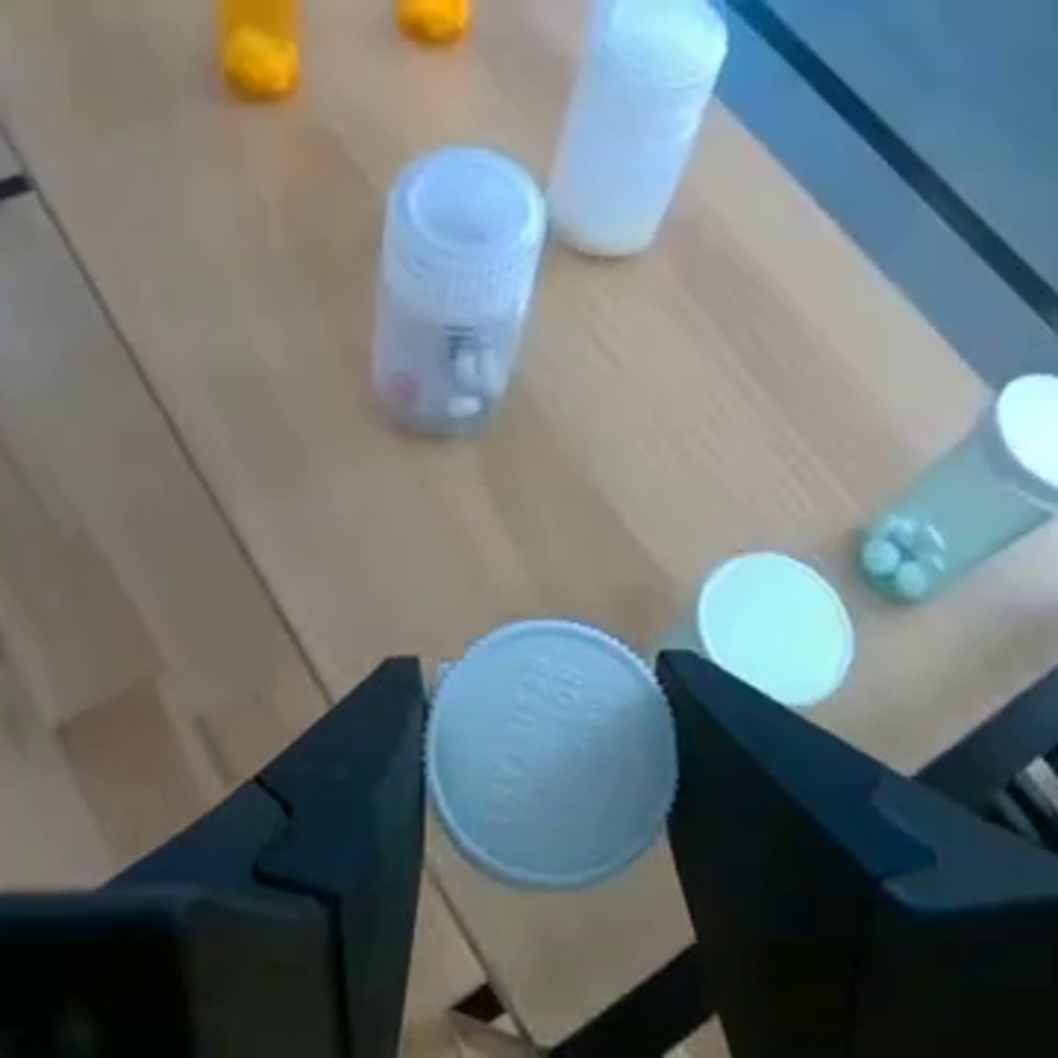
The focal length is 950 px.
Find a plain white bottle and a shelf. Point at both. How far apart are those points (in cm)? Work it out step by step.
Plain white bottle: pixel (633, 119), depth ≈ 22.6 cm
Shelf: pixel (736, 442), depth ≈ 24.4 cm
Gap in the image plane ≈ 8.1 cm
Depth gap = 24.4 - 22.6 = 1.8 cm
Straight-line distance = √(gap in the image plane² + depth gap²) = √(8.1² + 1.8²) = 8.3 cm
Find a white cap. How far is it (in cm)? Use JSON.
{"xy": [551, 753], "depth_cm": 9.8}
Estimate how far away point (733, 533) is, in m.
0.23
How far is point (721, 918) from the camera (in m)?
0.08
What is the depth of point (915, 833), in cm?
6.4
